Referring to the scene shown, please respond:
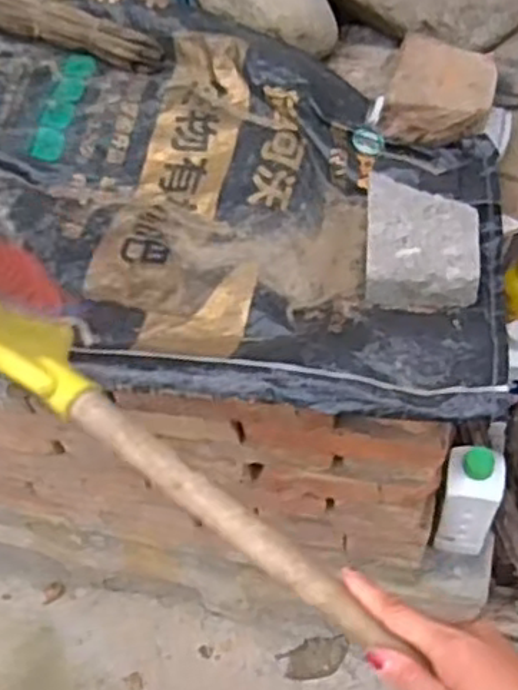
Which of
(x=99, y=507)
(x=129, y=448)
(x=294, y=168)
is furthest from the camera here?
(x=99, y=507)

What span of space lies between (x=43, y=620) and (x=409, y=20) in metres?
1.199

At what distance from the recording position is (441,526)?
3.995 ft

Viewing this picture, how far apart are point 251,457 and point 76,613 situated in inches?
28.79

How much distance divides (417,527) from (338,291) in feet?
1.323

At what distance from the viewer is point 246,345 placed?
807 mm

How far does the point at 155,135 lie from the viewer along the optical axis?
3.232 ft

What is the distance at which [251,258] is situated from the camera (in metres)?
0.873

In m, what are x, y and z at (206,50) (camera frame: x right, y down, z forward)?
(-0.052, -0.324, 1.013)

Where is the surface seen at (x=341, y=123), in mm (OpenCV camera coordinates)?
(95, -242, 978)

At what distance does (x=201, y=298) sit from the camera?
844 mm

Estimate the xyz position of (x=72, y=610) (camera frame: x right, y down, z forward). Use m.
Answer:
(-0.340, 0.495, 1.613)

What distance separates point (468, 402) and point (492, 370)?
0.139 feet

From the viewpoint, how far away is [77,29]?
102.2 cm

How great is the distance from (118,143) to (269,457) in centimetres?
39.3

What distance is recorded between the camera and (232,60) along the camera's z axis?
1.011m

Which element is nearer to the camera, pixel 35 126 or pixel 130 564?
pixel 35 126

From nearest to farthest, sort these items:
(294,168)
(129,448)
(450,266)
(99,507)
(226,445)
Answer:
(129,448) → (450,266) → (294,168) → (226,445) → (99,507)

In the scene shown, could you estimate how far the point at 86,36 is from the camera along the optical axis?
1.018 meters

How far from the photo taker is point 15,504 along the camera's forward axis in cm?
136.4

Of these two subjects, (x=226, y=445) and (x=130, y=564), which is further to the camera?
(x=130, y=564)

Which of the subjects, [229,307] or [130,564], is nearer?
[229,307]

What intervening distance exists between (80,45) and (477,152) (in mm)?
454
